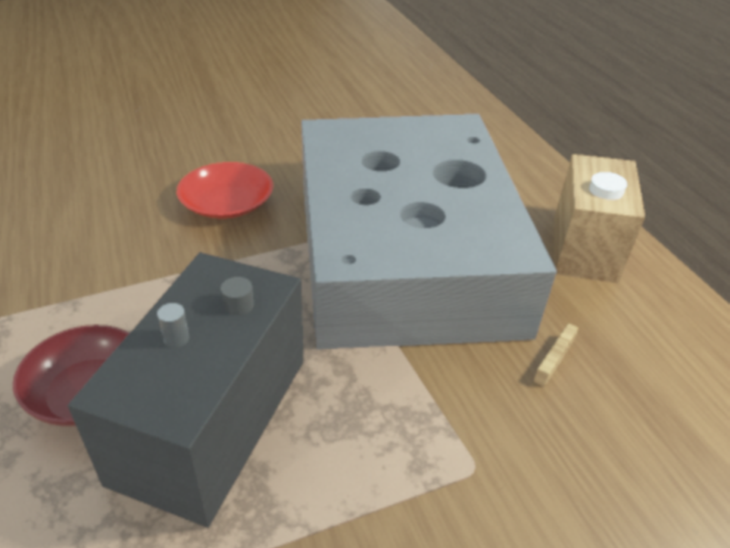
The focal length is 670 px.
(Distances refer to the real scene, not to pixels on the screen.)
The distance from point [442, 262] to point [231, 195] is 24.7 cm.
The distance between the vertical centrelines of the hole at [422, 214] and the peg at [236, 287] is 16.4 cm.
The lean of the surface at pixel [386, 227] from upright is 90°.
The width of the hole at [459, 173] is 4.2 cm.
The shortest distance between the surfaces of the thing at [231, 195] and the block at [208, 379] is 12.9 cm.
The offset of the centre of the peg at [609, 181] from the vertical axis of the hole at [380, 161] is 17.3 cm.
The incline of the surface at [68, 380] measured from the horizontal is 0°.
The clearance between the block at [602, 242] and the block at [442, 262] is 3.7 cm.
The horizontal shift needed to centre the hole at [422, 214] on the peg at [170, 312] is 20.7 cm.
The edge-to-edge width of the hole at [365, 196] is 2.3 cm.
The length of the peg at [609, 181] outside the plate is 0.8 cm.
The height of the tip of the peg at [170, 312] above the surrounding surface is 2.0 cm.
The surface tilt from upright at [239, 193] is 89°.
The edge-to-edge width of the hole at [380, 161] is 3.2 cm.
